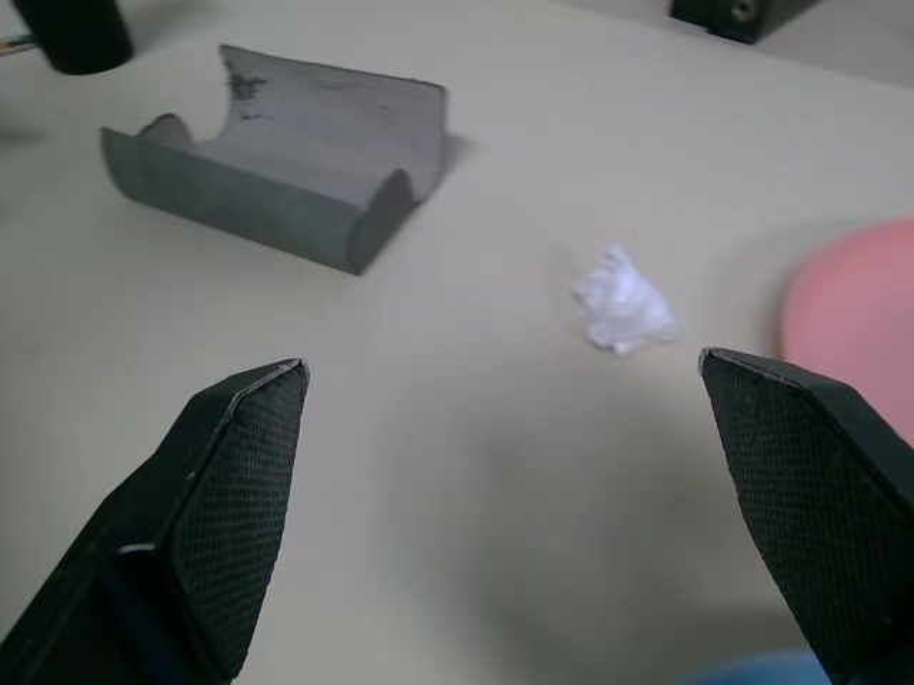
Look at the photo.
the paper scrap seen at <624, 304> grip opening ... 3 cm
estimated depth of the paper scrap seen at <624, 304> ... 22 cm
